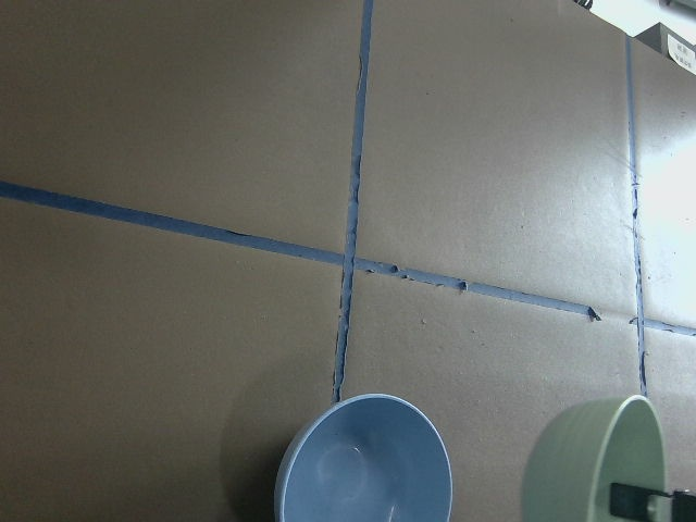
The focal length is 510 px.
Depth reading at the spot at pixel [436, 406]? From the look of it, the spot at pixel [436, 406] is 17.7 in from the camera.
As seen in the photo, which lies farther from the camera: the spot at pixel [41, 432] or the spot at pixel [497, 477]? Measured from the camera, the farther of the spot at pixel [41, 432] and the spot at pixel [497, 477] is the spot at pixel [497, 477].
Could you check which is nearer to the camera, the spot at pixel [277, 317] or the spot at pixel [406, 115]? Checking the spot at pixel [277, 317] against the spot at pixel [406, 115], the one with less depth is the spot at pixel [277, 317].
